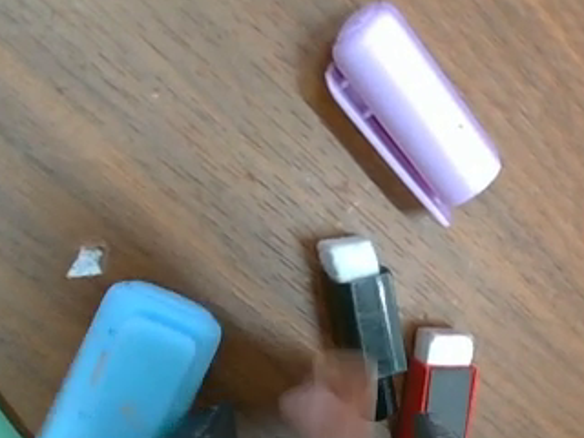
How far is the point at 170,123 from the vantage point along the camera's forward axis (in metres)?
0.15

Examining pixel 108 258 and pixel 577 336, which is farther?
pixel 577 336

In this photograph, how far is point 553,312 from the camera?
0.17 metres

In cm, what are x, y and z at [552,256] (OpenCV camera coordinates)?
(6.4, 0.9, 16.9)

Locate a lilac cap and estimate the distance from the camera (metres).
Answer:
(413, 104), 0.136 metres

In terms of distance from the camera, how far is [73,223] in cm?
14.3

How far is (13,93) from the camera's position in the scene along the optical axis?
0.14 metres

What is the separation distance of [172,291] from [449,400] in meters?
0.07

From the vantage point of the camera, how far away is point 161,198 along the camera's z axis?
0.481ft

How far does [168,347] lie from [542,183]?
0.10 m

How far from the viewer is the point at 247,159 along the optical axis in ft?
0.49

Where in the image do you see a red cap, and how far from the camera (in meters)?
(440,395), 0.153 meters

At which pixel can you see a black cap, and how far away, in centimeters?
(371, 314), 14.8 centimeters

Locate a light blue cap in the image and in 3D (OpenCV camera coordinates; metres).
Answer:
(130,387), at (-0.029, 0.030, 0.127)

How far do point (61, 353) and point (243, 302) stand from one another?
3.8cm

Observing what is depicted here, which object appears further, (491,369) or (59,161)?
(491,369)

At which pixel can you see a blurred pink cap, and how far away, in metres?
(333, 395), 0.159 metres

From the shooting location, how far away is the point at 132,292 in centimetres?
13.1

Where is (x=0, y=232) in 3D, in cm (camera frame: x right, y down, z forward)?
(-5.5, 0.3, 14.0)

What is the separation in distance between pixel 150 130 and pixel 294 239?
3.6cm

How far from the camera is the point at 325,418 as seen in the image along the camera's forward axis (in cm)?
15.9
